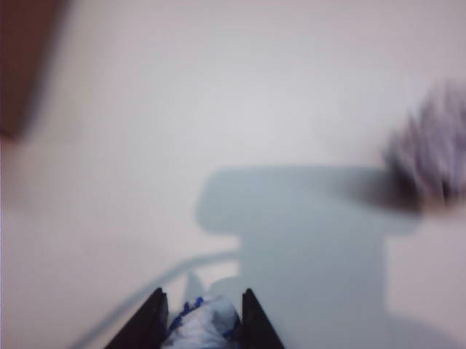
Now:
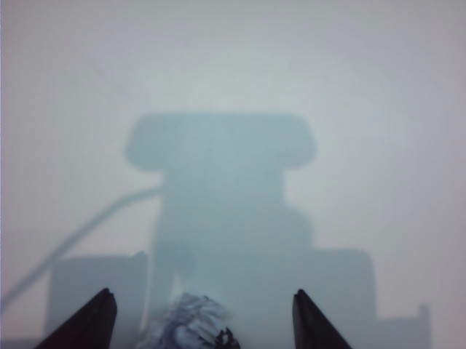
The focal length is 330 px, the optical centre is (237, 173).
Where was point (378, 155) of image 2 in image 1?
out of view
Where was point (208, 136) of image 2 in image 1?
out of view
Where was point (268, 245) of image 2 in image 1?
out of view
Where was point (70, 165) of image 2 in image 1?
out of view
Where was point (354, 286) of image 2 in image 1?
out of view
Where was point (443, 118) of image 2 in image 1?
out of view
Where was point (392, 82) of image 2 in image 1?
out of view
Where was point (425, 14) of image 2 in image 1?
out of view
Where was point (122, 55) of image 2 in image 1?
out of view
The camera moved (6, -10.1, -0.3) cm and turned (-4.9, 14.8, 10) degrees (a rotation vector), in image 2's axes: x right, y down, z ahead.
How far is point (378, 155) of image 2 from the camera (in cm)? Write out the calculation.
Match in image 1: out of view, so can't triangulate
Depth by eye: about 17.1 cm
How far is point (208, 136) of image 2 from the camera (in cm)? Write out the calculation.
Match in image 1: out of view, so can't triangulate
Depth by eye: about 16.1 cm
